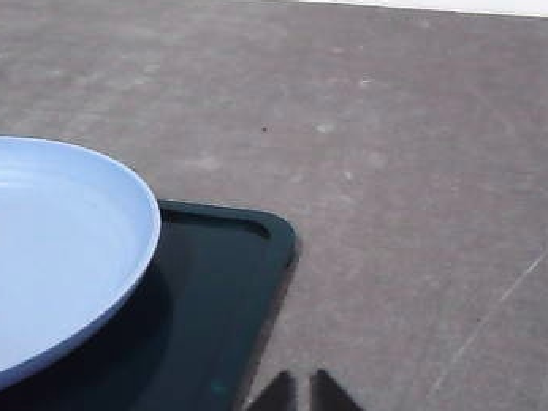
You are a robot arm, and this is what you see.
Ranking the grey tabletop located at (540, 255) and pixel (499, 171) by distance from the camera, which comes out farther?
Pixel (499, 171).
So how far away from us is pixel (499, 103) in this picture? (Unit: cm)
Around 50.7 cm.
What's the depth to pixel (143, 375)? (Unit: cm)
Around 27.8 cm.
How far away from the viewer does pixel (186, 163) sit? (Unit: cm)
Around 43.3 cm.
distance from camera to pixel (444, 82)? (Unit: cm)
Around 53.9 cm.
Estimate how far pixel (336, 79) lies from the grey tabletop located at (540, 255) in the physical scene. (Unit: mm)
Around 242 mm.
